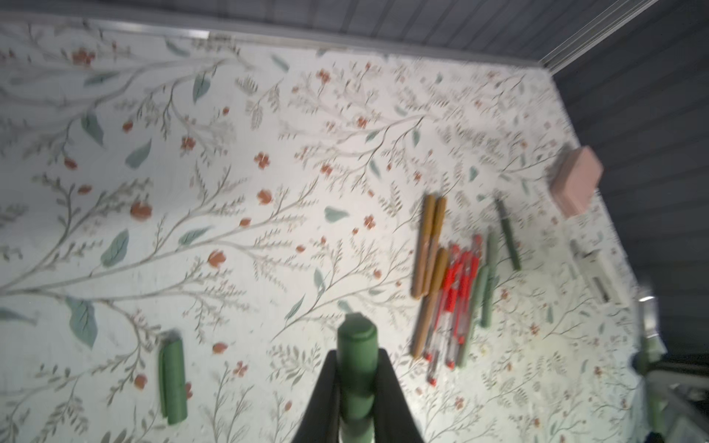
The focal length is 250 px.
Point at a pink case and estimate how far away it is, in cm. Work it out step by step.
Position in the image: (577, 179)
Endpoints: (559, 172), (594, 191)
Span in the image = √((594 - 559)² + (191 - 172)²) = 40 px
Physical span ≈ 7.7 cm
Distance from the camera = focal length · physical span / span in the image = 250 · 7.7 / 40 = 48.1 cm
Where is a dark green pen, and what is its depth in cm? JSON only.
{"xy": [498, 200], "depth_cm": 41.7}
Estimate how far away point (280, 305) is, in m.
0.248
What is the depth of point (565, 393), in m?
0.380
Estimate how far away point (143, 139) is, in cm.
23.3
